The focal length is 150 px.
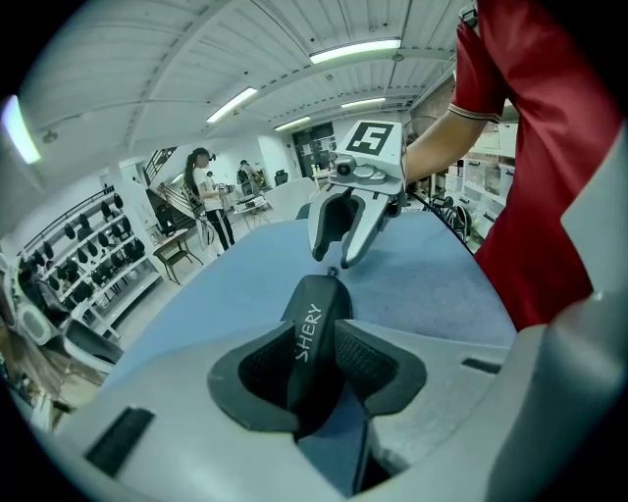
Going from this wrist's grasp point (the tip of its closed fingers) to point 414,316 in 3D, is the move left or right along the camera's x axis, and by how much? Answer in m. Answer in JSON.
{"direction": "right", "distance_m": 0.122}

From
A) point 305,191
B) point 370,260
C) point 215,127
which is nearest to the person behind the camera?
point 370,260

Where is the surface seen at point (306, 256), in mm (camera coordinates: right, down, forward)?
(-21, 17, 341)

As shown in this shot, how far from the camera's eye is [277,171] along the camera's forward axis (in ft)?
16.436

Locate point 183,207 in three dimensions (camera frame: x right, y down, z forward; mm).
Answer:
(-5408, -1712, 4743)

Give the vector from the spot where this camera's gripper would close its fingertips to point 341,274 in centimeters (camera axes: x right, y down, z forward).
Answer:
(4.0, -0.8, 15.6)

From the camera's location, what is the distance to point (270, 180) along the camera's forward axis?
15.597 ft

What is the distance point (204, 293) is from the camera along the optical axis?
0.969 feet

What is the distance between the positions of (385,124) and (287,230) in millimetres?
395

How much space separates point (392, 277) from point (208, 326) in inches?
13.09

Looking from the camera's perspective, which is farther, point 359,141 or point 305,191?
point 305,191

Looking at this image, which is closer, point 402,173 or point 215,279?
point 402,173

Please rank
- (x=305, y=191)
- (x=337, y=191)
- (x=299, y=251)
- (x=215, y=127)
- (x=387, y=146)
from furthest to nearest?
(x=215, y=127), (x=305, y=191), (x=299, y=251), (x=337, y=191), (x=387, y=146)

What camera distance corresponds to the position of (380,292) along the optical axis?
21.2 centimetres

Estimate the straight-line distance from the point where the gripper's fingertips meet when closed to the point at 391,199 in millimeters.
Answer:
155

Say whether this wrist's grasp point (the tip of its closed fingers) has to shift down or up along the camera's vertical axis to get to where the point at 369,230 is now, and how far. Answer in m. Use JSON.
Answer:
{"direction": "up", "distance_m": 0.074}

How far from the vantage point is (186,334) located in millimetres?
200

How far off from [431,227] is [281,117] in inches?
233.74

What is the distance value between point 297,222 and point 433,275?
0.438 meters

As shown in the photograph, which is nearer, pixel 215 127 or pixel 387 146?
pixel 387 146

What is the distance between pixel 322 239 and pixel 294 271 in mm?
145

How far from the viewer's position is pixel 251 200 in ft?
6.366

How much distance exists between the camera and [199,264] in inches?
95.52

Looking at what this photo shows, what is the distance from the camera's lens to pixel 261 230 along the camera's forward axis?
0.540m

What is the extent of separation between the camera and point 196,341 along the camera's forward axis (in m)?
0.190

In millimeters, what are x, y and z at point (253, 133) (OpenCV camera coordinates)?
(-1979, -3691, 3825)

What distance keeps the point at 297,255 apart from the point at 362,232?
0.219 meters
